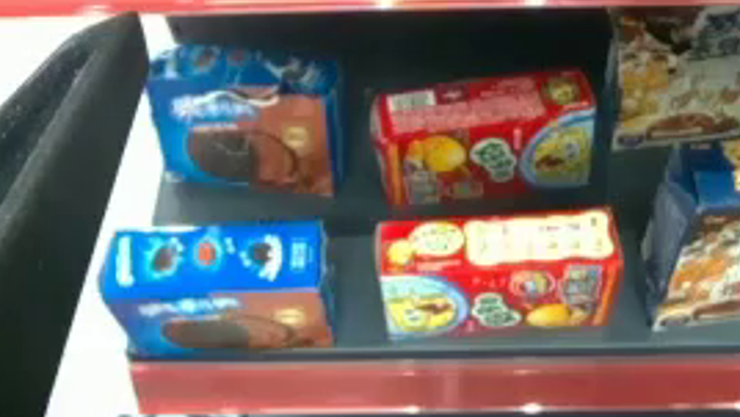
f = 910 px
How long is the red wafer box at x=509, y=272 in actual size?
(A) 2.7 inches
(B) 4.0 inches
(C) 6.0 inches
(C)
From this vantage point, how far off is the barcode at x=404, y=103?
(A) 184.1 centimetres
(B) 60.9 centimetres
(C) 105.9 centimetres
(B)
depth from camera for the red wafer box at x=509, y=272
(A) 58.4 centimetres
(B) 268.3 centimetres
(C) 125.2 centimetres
(A)
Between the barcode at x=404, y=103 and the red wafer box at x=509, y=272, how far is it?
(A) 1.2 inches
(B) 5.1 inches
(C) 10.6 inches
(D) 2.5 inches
(B)
